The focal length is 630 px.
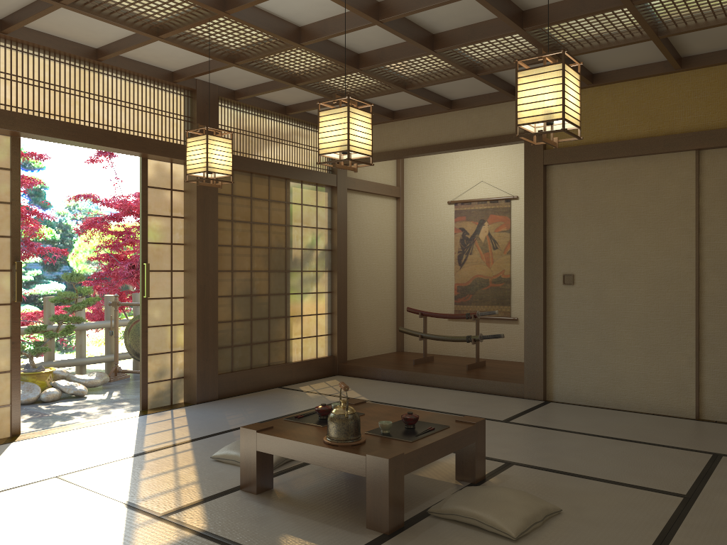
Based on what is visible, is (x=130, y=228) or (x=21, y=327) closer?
(x=21, y=327)

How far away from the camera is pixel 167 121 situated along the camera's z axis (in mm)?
5645

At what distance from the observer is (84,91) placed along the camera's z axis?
502 centimetres

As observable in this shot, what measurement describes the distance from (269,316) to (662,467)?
4.03 metres

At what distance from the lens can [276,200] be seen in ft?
22.1

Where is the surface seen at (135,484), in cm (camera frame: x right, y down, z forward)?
(-130, 121, 358)

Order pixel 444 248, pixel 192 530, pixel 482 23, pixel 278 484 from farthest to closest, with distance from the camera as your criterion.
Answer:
pixel 444 248 > pixel 482 23 > pixel 278 484 > pixel 192 530

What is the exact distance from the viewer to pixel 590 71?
5.58 metres

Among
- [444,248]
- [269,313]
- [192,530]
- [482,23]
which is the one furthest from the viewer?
[444,248]

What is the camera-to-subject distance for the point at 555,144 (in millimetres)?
2886

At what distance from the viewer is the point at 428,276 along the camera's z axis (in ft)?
27.4

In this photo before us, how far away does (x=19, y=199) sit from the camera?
15.5 feet

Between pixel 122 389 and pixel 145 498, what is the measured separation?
4048 millimetres

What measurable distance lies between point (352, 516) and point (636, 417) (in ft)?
10.3

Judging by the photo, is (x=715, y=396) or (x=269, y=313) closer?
(x=715, y=396)

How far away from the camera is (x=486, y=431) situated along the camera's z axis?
476 cm

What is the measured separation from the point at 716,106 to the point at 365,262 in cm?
423

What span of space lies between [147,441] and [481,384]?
10.8 ft

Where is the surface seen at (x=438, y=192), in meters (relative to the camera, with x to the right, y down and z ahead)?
(0.98, -1.05, 8.25)

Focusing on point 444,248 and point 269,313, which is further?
point 444,248

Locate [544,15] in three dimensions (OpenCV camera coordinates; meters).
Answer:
(1.24, -1.75, 4.29)

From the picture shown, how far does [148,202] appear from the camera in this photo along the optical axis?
5.61m

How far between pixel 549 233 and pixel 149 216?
3.69 m
